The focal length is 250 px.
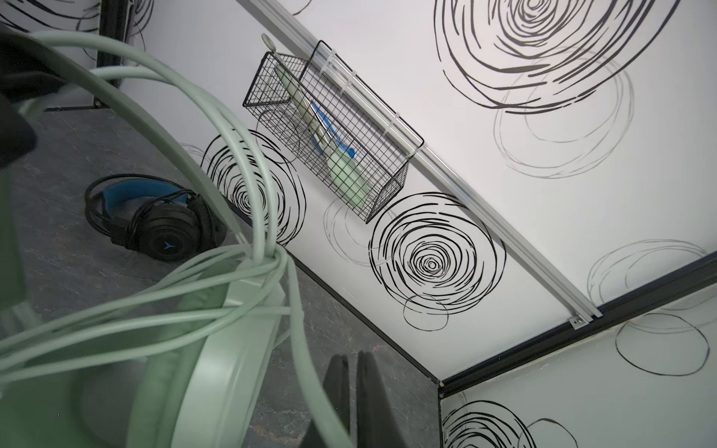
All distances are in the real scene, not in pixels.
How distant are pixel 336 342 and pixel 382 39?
0.61 m

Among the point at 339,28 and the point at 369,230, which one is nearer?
the point at 339,28

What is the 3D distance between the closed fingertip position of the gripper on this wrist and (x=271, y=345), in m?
0.04

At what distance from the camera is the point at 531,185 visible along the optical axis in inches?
19.30

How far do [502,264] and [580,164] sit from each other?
0.23 meters

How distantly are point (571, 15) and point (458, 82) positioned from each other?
168 millimetres

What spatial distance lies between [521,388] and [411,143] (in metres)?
0.60

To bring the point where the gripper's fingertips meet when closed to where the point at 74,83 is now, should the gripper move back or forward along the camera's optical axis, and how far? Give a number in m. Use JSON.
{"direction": "forward", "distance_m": 0.022}

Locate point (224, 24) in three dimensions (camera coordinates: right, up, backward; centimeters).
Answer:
(-27.0, 39.8, -53.4)

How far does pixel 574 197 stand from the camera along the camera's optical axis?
0.48 m

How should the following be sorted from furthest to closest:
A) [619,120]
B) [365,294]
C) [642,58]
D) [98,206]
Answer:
[365,294] → [98,206] → [619,120] → [642,58]

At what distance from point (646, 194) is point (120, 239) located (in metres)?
0.92

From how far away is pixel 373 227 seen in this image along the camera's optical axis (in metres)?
0.63

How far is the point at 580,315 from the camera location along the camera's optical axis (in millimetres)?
548

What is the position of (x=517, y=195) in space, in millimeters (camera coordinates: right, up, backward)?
(337, 52, -504)

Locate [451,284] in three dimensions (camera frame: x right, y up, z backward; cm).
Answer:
(25.6, -14.7, -63.3)

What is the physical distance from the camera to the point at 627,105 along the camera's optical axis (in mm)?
404

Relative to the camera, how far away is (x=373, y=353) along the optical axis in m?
0.65

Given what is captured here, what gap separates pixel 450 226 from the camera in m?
0.57

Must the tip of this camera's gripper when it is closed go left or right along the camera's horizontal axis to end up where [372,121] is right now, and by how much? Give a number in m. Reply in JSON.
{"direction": "right", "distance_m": 0.043}

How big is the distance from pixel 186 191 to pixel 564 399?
2.932ft

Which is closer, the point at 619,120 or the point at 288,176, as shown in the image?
the point at 619,120

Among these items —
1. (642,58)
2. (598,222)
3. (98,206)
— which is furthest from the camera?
(598,222)

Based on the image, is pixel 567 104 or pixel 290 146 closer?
pixel 567 104

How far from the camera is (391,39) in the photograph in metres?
0.46

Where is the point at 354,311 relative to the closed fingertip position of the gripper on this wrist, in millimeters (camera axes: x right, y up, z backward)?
(13, -187, -623)

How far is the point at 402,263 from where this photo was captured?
25.51 inches
